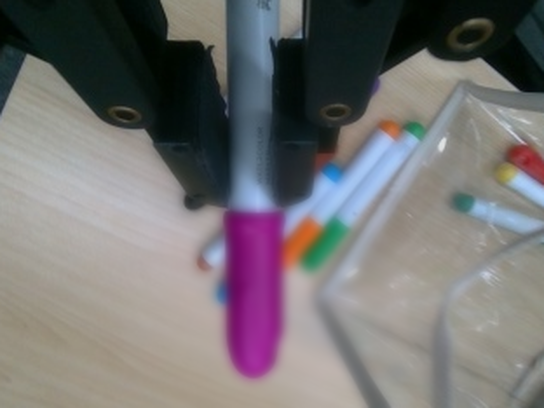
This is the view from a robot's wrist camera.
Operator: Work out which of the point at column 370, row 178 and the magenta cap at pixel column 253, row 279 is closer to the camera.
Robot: The magenta cap at pixel column 253, row 279 is in front.
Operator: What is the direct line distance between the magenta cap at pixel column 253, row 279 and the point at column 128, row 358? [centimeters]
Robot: They're about 25.9 centimetres apart.
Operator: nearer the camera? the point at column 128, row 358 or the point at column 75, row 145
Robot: The point at column 75, row 145 is nearer.
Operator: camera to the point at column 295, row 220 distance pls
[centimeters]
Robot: The depth is 27.7 centimetres.
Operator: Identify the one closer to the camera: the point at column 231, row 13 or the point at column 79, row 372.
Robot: Should be the point at column 231, row 13.
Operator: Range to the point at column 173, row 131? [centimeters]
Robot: Approximately 7.6 centimetres.
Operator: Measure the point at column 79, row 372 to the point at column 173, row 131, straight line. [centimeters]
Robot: The distance is about 32.4 centimetres.
